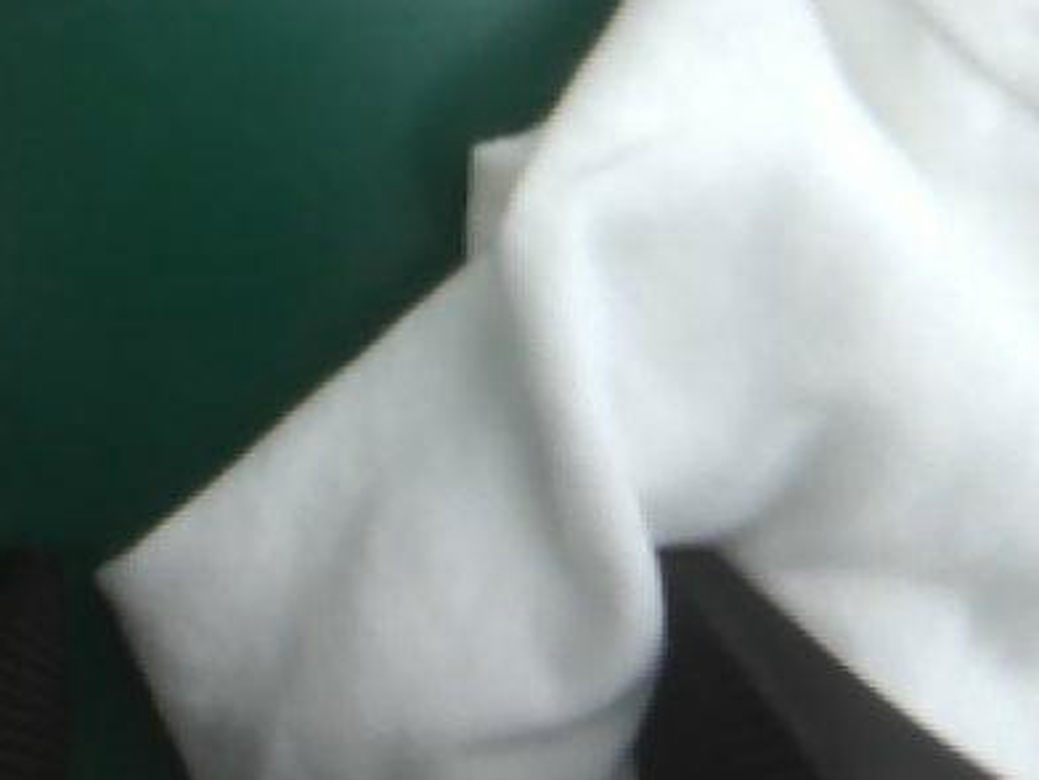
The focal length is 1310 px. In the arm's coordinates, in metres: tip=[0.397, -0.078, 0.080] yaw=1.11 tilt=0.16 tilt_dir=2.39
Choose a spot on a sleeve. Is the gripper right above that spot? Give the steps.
Sleeve: pixel (414, 709)
Going straight down, the gripper lands at: (367, 639)
Gap right in the image ≈ 0.004 m
Gap up in the image ≈ 0.000 m
Image right, in the arm's axes = (cos(yaw), sin(yaw)) = (cos(1.11), sin(1.11)) = (0.445, 0.896)
Image up, in the arm's axes = (-sin(yaw), cos(yaw)) = (-0.896, 0.445)
Move = gap right × image right + gap up × image up = 0.004 × (0.445, 0.896) + 0.000 × (-0.896, 0.445) = (0.002, 0.004) m
Goal = tip + move = (0.397, -0.078) + (0.002, 0.004) = (0.399, -0.074) m
Distance to move = √(0.002² + 0.004²) = 0.004 m
Lined up (within 0.02 m)? 0.004 < 0.02, so yes
